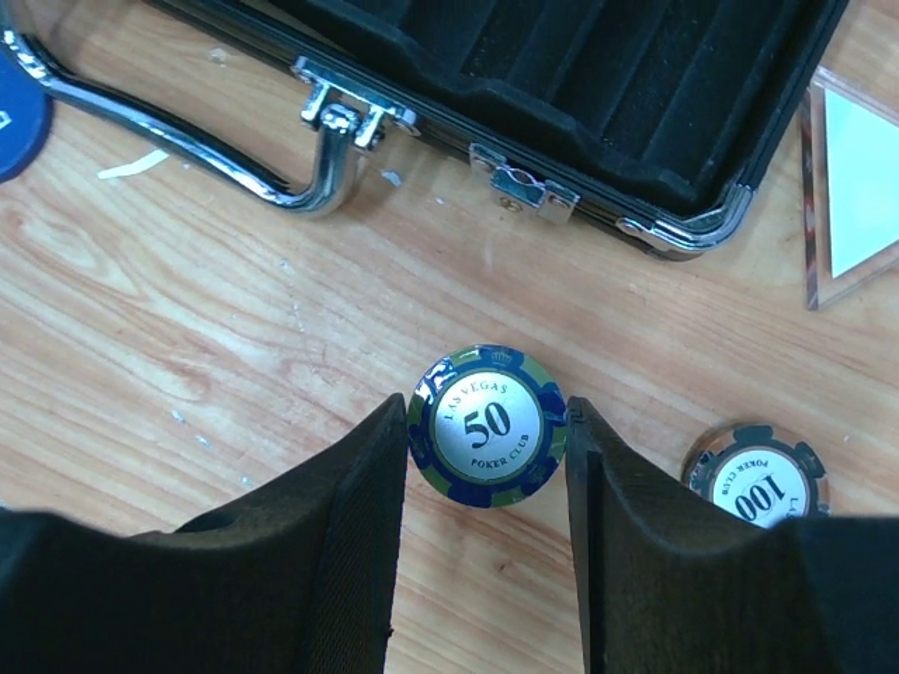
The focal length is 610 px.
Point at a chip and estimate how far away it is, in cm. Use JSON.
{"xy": [485, 403], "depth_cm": 14.6}
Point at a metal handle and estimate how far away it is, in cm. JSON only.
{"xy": [93, 97], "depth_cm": 16.8}
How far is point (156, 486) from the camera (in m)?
0.173
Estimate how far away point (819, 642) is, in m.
0.031
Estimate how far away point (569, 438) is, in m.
0.125
